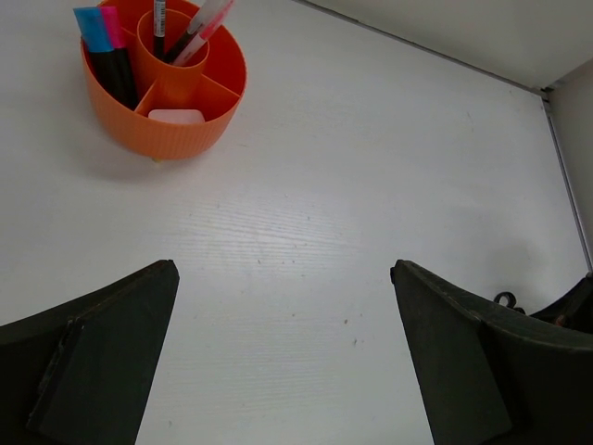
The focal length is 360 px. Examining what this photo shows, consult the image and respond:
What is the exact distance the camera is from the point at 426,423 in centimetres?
45.1

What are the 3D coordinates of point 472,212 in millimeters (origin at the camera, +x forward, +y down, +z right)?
(601, -25, 288)

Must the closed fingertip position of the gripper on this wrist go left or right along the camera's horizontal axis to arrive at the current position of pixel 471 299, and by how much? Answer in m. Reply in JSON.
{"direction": "right", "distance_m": 0.052}

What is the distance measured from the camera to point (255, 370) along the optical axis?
0.38 metres

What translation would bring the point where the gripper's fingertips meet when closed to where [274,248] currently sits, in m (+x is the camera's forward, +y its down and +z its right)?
(0.281, 0.009, -0.023)

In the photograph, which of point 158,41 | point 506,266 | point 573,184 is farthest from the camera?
point 573,184

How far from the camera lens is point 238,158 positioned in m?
0.44

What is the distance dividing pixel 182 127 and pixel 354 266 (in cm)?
27.0

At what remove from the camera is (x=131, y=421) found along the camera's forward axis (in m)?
0.11

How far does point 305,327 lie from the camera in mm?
419

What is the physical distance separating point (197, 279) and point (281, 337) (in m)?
0.11

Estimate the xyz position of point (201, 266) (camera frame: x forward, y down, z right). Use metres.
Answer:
(0.389, 0.042, -0.105)

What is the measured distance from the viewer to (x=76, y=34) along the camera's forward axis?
15.80 inches

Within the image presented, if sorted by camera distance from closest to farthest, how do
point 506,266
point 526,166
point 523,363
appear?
point 523,363 → point 506,266 → point 526,166

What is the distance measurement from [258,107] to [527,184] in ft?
1.79

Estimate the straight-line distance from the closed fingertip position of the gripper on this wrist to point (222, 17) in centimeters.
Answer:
26.2

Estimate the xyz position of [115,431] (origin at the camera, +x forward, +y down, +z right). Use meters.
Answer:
(0.101, 0.057, -0.052)

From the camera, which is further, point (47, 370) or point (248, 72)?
point (248, 72)

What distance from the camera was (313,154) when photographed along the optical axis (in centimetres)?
49.4

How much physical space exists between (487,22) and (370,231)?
18.63 inches

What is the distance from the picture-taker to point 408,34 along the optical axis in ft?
2.18

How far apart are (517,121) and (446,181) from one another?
294mm

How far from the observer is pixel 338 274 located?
45.8 centimetres

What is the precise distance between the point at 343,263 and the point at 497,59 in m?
0.59

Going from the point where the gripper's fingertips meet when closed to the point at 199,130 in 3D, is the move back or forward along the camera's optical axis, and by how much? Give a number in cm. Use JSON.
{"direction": "forward", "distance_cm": 18.9}

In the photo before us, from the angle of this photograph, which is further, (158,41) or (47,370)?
(158,41)

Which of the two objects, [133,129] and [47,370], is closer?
[47,370]
